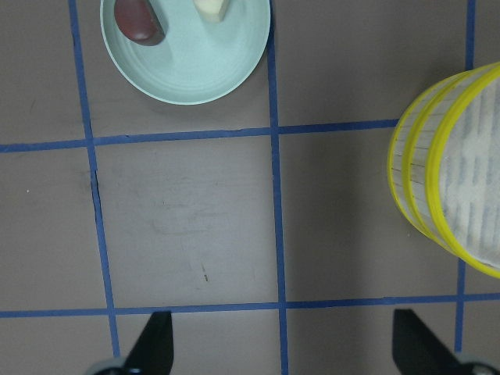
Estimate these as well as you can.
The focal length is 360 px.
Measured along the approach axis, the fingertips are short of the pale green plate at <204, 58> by 31.0 centimeters.
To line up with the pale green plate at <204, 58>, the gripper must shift left.
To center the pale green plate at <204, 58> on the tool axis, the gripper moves 7.2 centimeters left and 18.8 centimeters up.
